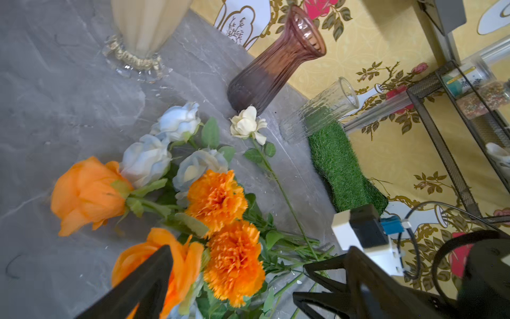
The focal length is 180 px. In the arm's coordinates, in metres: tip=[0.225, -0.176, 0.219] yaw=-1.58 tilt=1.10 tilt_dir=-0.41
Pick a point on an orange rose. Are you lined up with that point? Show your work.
Orange rose: pixel (182, 262)
Going straight down, the gripper lands at: (197, 256)
Error right in the image ~ -0.012 m
Error up in the image ~ -0.004 m
Image right, in the arm's axes = (cos(yaw), sin(yaw)) = (cos(-1.58), sin(-1.58)) = (-0.009, -1.000)
Image up, in the arm's axes = (-sin(yaw), cos(yaw)) = (1.000, -0.009)
Move = error right * image right + error up * image up = -0.012 * (-0.009, -1.000) + (-0.004) * (1.000, -0.009) = (-0.004, 0.012) m
Goal = tip + move = (0.225, -0.176) + (-0.004, 0.012) = (0.221, -0.164) m
Length of the move = sqrt((-0.004)**2 + 0.012**2) = 0.013 m
Lined up (within 0.02 m)? 0.013 < 0.02, so yes
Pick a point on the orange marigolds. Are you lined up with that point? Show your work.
Orange marigolds: pixel (234, 262)
Going straight down, the gripper lands at: (197, 256)
Error right in the image ~ 0.045 m
Error up in the image ~ -0.006 m
Image right, in the arm's axes = (cos(yaw), sin(yaw)) = (cos(-1.58), sin(-1.58)) = (-0.009, -1.000)
Image up, in the arm's axes = (-sin(yaw), cos(yaw)) = (1.000, -0.009)
Move = error right * image right + error up * image up = 0.045 * (-0.009, -1.000) + (-0.006) * (1.000, -0.009) = (-0.006, -0.045) m
Goal = tip + move = (0.225, -0.176) + (-0.006, -0.045) = (0.219, -0.221) m
Length of the move = sqrt((-0.006)**2 + (-0.045)**2) = 0.045 m
Lined up (within 0.02 m)? 0.045 >= 0.02, so no
